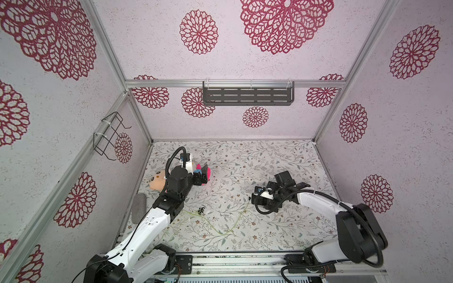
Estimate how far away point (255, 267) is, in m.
0.76
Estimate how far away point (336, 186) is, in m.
1.05
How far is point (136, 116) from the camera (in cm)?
108.2
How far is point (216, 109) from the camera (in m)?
1.09
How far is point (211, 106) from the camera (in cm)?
107.9
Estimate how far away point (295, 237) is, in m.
0.83
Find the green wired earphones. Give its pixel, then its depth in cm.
(201, 211), 89.9 cm
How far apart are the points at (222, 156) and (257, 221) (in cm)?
46.0
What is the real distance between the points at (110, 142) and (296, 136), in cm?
114.6
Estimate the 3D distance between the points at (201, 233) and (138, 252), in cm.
42.3
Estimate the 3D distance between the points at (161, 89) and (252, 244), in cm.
94.1
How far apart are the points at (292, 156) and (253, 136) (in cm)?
30.3
